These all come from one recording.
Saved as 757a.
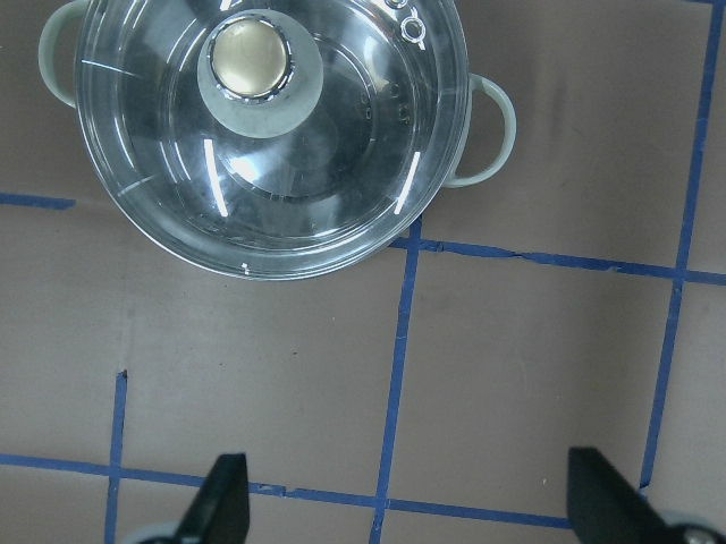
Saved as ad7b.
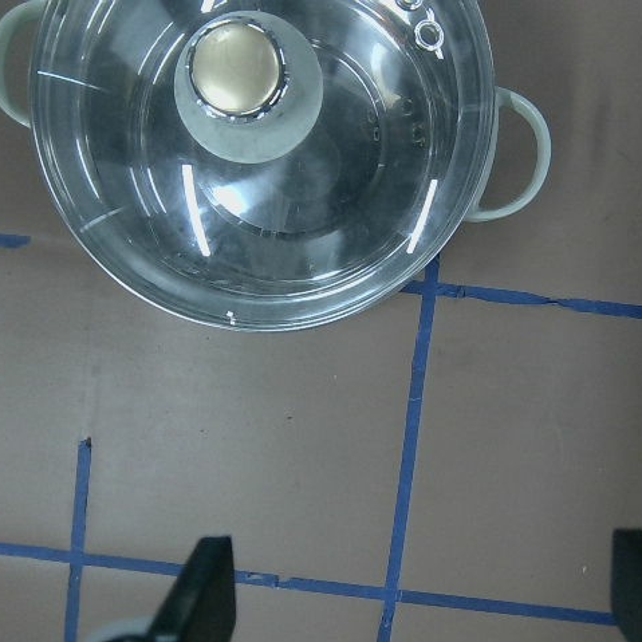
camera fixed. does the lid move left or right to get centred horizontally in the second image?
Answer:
right
